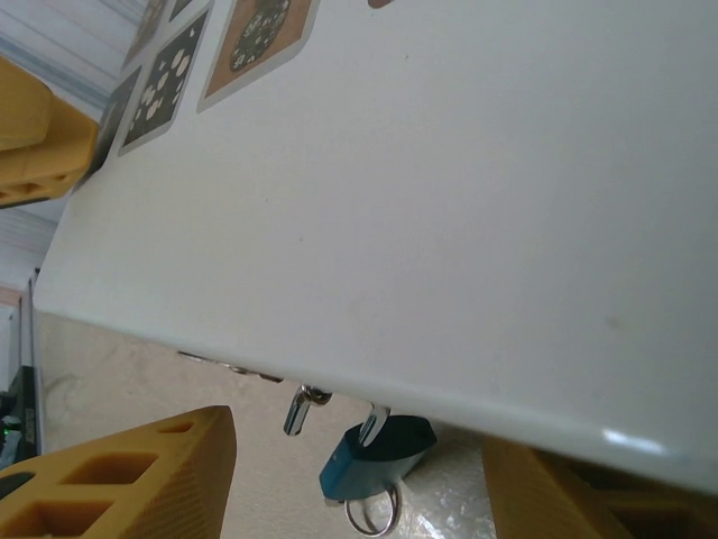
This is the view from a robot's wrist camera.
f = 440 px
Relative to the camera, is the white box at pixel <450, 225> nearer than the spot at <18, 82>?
Yes.
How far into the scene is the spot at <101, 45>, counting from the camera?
55.5 cm.
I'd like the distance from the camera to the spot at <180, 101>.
10.5 cm.
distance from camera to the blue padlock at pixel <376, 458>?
10.7 cm.
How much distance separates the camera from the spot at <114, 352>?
30.8 cm.
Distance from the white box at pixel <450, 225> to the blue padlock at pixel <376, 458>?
8.4 cm.
